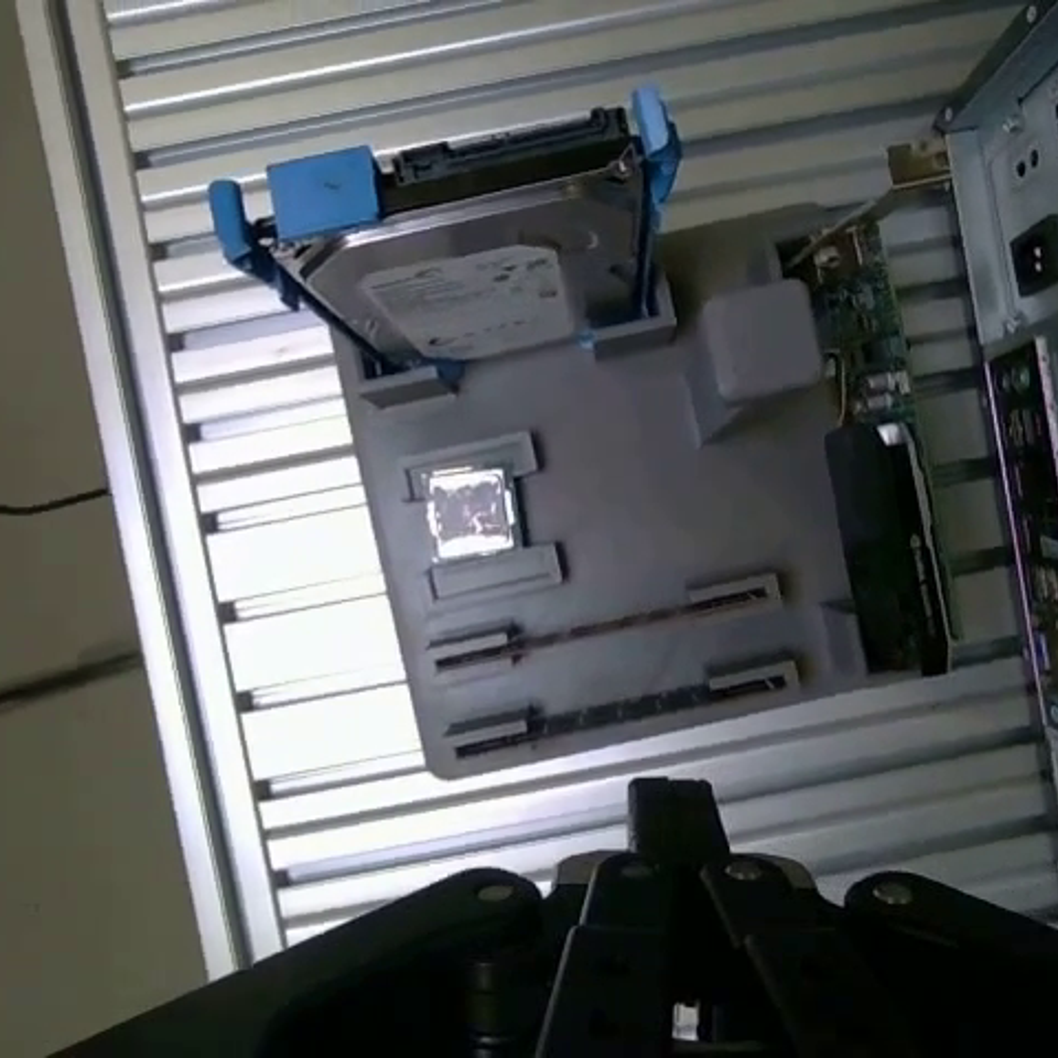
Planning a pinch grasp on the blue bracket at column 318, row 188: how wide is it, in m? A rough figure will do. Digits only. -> 0.03
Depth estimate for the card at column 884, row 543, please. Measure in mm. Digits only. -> 309
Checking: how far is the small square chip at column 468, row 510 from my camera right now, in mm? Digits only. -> 357
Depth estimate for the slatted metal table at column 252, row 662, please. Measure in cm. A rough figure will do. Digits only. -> 38
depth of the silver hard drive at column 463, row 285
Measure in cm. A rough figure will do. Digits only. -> 27
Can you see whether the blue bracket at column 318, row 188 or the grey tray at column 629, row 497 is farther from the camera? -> grey tray
